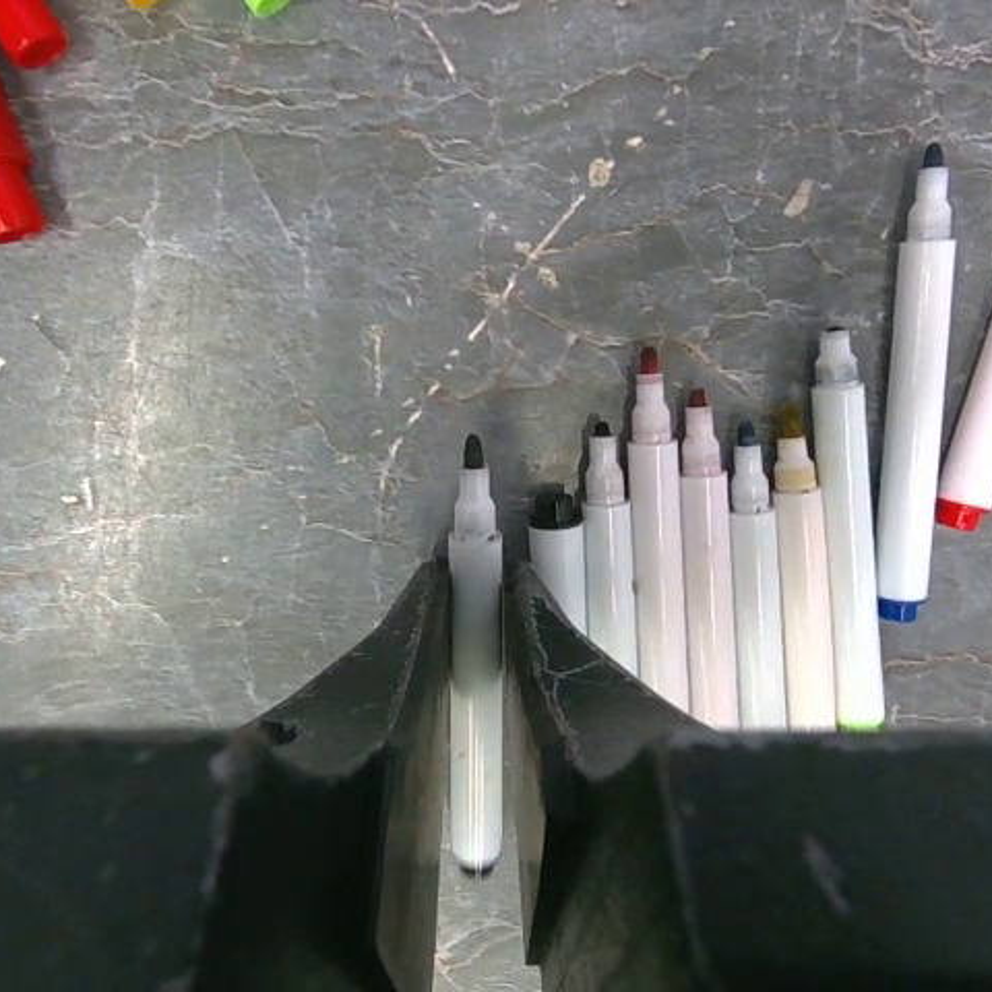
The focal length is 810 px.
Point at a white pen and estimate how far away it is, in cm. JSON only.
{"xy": [476, 542], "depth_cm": 14.2}
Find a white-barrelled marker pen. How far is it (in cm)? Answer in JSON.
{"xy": [761, 660], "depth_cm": 15.2}
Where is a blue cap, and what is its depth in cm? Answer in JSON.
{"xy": [893, 610], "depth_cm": 15.4}
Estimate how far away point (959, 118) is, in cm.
14.3
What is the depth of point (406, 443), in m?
0.147
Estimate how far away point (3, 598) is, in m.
0.147
